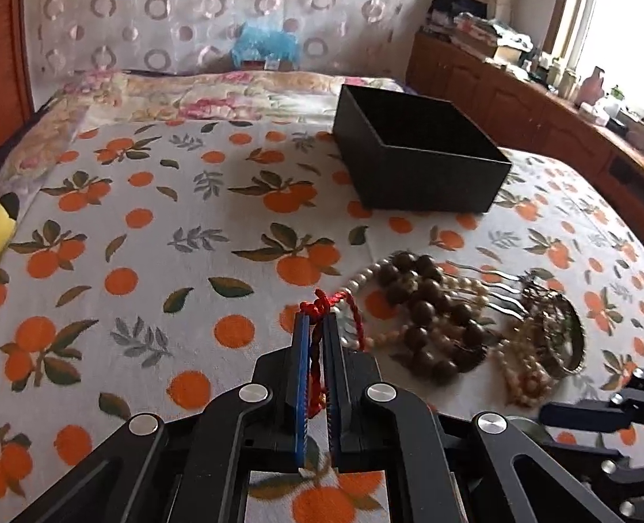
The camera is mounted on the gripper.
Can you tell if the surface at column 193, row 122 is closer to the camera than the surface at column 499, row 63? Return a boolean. True
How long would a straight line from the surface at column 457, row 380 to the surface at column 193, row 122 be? 32.3 cm
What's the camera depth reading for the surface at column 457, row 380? 18.2 cm
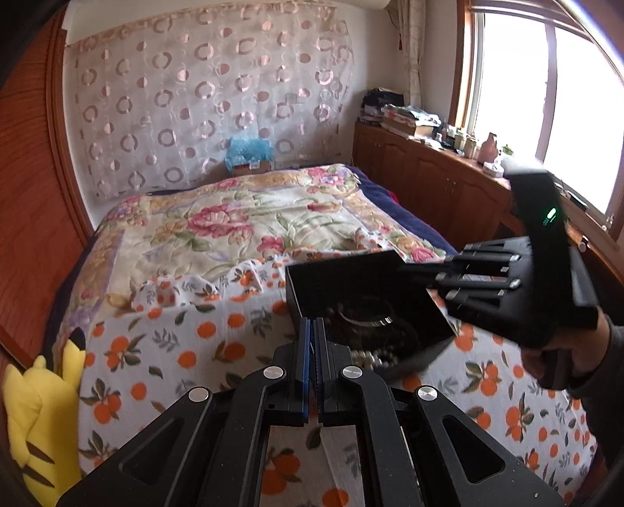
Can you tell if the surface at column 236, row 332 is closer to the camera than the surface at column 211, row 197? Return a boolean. True
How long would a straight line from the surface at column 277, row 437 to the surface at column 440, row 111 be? 219.2 cm
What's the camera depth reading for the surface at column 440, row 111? 145.0 cm
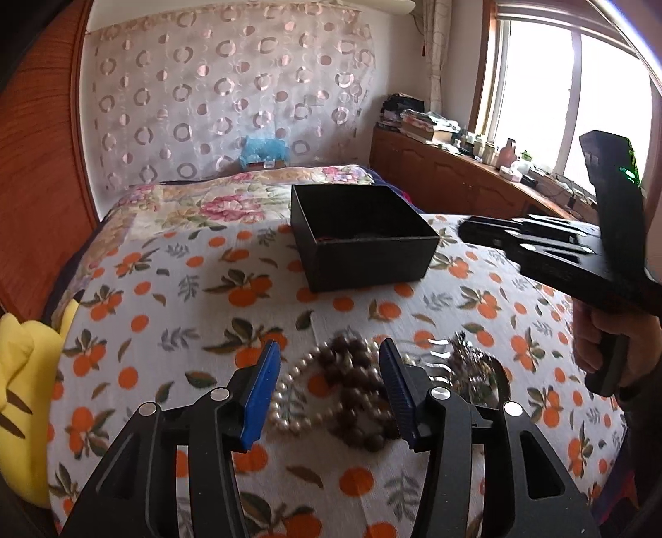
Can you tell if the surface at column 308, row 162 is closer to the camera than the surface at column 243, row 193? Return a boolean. False
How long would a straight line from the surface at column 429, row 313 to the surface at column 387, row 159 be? 207.6 cm
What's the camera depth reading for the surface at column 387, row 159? 196.5 cm
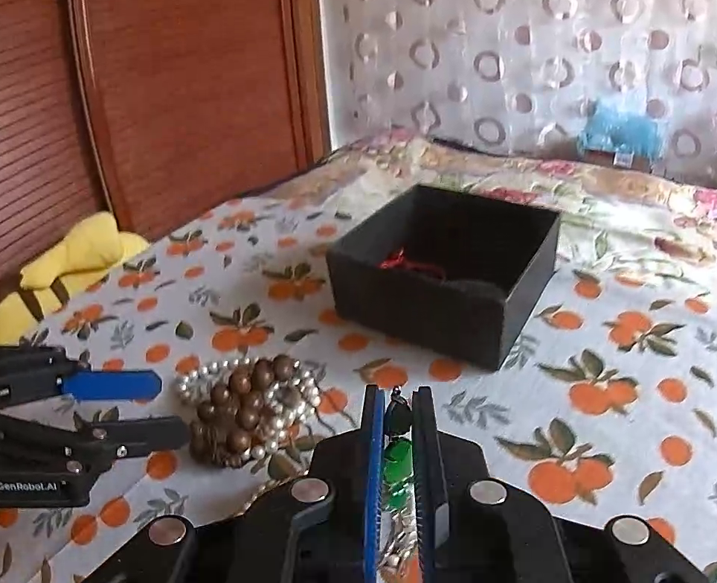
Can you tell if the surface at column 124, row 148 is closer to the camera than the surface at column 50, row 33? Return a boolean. False
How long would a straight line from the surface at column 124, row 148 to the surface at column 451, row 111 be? 164.2 cm
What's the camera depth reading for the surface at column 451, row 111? 209.2 cm
